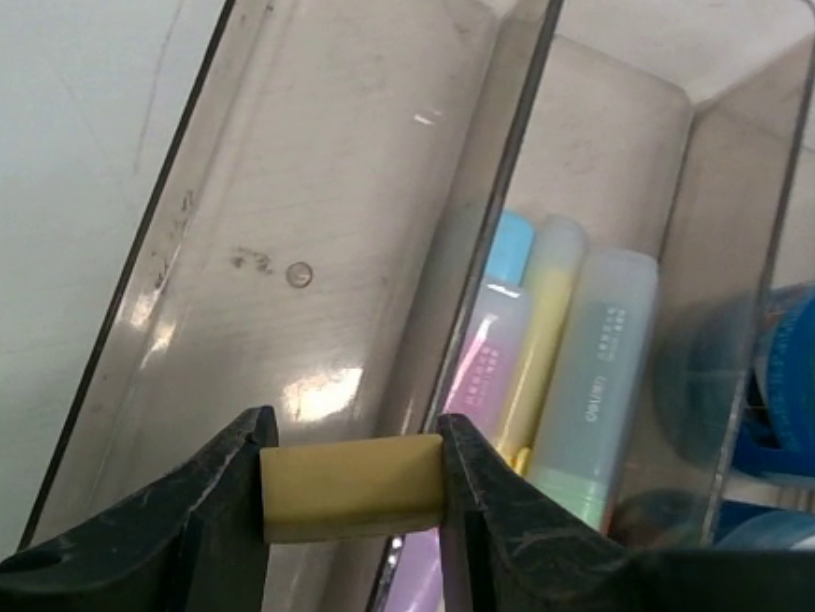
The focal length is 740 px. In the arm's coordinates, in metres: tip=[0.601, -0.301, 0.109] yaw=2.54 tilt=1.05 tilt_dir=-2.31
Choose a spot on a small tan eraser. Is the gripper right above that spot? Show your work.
Small tan eraser: at (352, 489)
Where the gripper would land: (357, 428)
Error right in the image ≈ -0.006 m
Error up in the image ≈ -0.011 m
Image right, in the arm's axes = (cos(yaw), sin(yaw)) = (cos(2.54), sin(2.54)) = (-0.824, 0.566)
Image up, in the arm's axes = (-sin(yaw), cos(yaw)) = (-0.566, -0.824)
Move = error right × image right + error up × image up = -0.006 × (-0.824, 0.566) + (-0.011) × (-0.566, -0.824) = (0.011, 0.006) m
New position = tip + move = (0.601, -0.301) + (0.011, 0.006) = (0.612, -0.295) m
Distance to move = √(0.011² + 0.006²) = 0.013 m
Lined up (within 0.02 m)? 0.013 < 0.02, so yes
